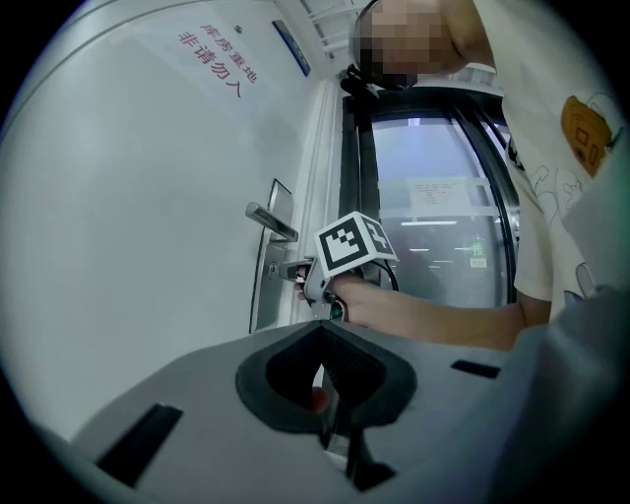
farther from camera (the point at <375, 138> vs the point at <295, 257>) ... point at <375, 138>
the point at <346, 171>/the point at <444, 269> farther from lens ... point at <346, 171>
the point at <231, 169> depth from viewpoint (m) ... 0.208
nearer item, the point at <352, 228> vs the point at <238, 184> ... point at <352, 228>
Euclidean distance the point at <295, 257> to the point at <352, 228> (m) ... 0.193
